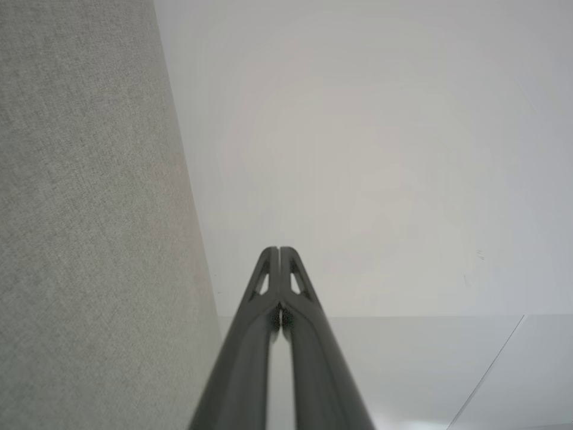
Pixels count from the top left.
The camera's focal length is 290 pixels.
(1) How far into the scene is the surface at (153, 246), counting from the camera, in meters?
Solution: 0.267
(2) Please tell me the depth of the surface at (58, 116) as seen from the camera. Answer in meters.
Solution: 0.160
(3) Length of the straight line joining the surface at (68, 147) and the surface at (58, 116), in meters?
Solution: 0.018
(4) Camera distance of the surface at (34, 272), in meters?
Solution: 0.144
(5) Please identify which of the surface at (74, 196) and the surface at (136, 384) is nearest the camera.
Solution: surface at (74, 196)
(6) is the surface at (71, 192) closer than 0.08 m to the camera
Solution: Nope.
